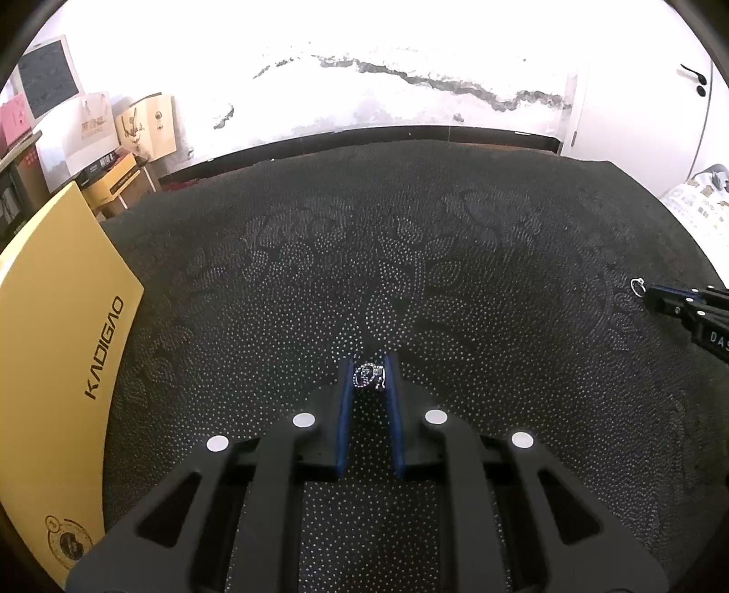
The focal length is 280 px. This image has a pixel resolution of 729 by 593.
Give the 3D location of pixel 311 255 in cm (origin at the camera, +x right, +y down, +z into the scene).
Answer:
(-3.6, -2.7, 18.4)

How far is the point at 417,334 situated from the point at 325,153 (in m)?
0.25

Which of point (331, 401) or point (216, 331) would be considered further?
point (216, 331)

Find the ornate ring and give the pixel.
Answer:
(368, 377)

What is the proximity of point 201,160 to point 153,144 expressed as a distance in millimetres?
335

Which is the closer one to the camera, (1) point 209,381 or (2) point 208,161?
(1) point 209,381

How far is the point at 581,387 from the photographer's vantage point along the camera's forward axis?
0.11 meters

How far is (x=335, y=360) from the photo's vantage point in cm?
13.7

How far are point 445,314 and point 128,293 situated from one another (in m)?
0.22

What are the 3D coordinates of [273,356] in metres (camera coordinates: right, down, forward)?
(-0.049, 0.032, 0.140)

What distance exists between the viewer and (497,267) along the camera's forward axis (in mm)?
170

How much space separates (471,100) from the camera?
1157mm

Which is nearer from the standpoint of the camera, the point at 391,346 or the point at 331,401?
the point at 331,401

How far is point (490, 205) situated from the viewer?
215mm

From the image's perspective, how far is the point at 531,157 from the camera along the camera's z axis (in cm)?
29.1

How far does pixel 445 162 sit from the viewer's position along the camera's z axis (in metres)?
0.27

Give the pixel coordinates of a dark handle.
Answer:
(701,79)

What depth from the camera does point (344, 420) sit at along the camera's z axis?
82 mm

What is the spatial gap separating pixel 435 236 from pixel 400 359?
9.7cm
